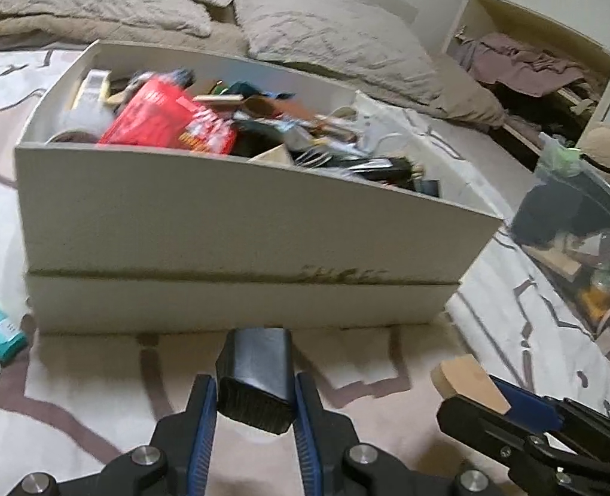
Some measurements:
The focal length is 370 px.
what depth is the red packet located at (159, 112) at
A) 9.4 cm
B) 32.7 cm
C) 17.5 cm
C
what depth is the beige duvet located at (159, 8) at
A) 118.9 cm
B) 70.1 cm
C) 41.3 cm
B
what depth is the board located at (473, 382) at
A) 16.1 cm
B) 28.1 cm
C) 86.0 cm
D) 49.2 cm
A
